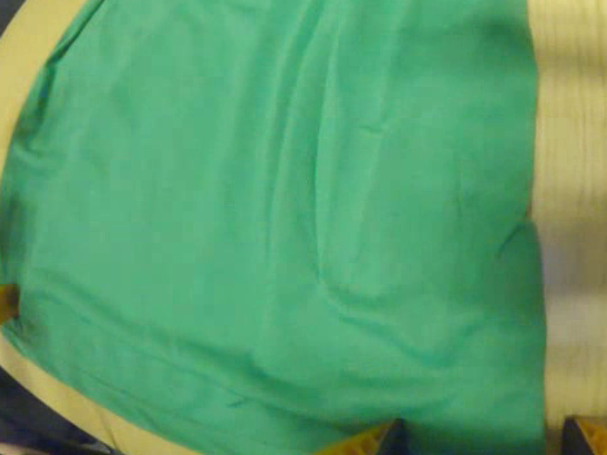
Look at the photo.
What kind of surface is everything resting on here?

It looks like a pale, yellowish surface with a light wood-like grain and a curved edge.

Work out how far the spot at column 573, row 245 is from the camera's viewpoint. [millimetres] A rough figure will do. Format: JSON

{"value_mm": 114}

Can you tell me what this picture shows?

A close-up view of a wrinkled green piece of fabric spread over a pale yellowish surface, with orange-yellow gripper tips poking in at the bottom edge.

Would the spot at column 273, row 125 be farther from the viewpoint than the spot at column 201, row 31? Format: JSON

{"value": false}

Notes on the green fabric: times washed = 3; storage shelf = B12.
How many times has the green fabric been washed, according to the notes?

The green fabric has been washed 3 times.

The spot at column 162, row 83 is how far from the camera (millimetres)? A rough figure will do. Format: JSON

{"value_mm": 198}

Is it the shirt at column 291, row 195 or the spot at column 484, row 192 that's farther from the camera? Format: JSON

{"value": "shirt at column 291, row 195"}

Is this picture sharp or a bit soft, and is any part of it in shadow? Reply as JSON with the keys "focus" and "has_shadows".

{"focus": "soft", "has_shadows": true}

